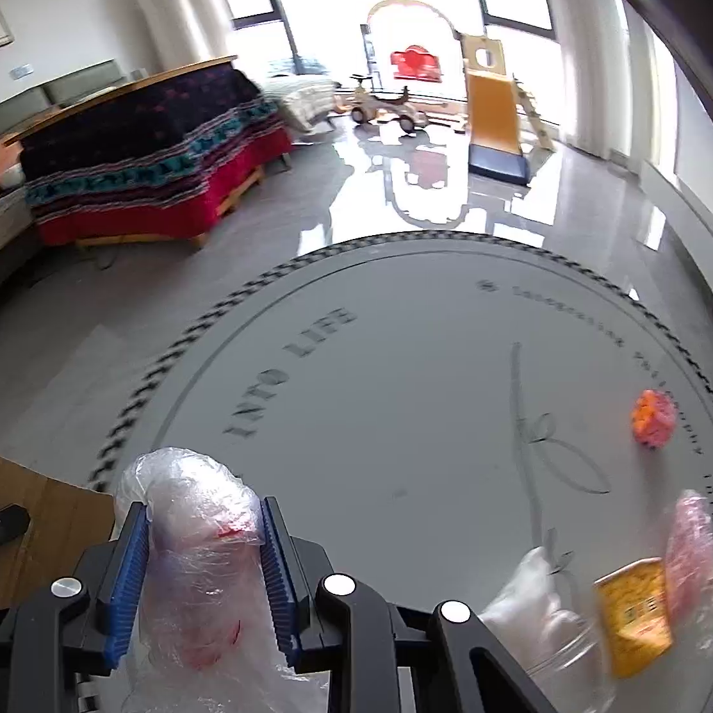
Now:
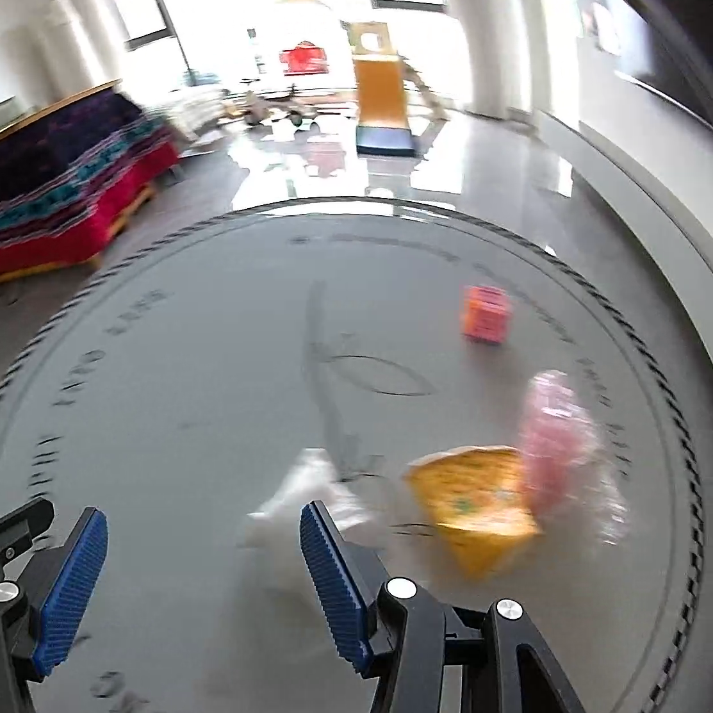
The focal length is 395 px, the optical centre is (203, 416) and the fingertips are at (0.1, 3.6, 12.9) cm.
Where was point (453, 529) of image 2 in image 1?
[622, 637]
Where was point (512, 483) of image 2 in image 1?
[657, 594]
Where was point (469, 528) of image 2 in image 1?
[633, 636]
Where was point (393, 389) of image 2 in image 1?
[582, 483]
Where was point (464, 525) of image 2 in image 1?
[628, 634]
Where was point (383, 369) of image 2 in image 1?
[573, 460]
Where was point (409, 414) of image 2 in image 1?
[595, 513]
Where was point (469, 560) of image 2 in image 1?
[625, 665]
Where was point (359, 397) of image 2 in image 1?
[556, 487]
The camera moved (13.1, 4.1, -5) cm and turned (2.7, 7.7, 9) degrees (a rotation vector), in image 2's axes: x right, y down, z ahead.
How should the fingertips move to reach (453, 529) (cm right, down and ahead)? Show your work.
Same point in image 1: (622, 637)
Lens distortion: too large to triangulate
Depth by eye ~ 18.7 cm
Right of the camera ~ 14.3 cm
Down from the camera ~ 6.5 cm
From the fingertips = (right, down, depth) - fingertips = (14.3, 6.5, 18.7) - (0.1, 3.6, 12.9) = (14.2, 2.9, 5.8) cm
Between the fingers? no
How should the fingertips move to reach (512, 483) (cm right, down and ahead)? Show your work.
Same point in image 1: (657, 594)
Lens distortion: too large to triangulate
Depth by eye ~ 19.2 cm
Right of the camera ~ 19.7 cm
Down from the camera ~ 4.3 cm
From the fingertips = (right, down, depth) - fingertips = (19.7, 4.3, 19.2) - (0.1, 3.6, 12.9) = (19.6, 0.7, 6.3) cm
Between the fingers? no
